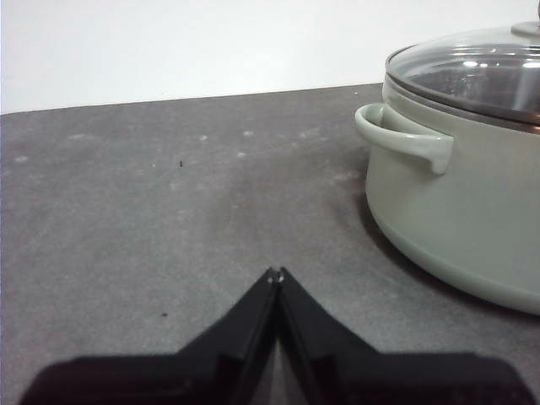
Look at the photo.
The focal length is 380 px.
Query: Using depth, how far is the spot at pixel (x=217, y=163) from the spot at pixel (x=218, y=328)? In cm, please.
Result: Around 41.4 cm.
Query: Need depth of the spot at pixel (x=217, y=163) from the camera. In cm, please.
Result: 49.1 cm or so.
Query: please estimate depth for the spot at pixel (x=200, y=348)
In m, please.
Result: Roughly 0.080 m.
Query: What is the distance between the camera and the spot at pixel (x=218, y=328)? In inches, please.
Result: That's 3.5 in.
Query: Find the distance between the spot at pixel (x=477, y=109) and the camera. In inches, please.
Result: I'd estimate 8.3 in.
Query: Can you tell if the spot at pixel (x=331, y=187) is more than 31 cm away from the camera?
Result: Yes
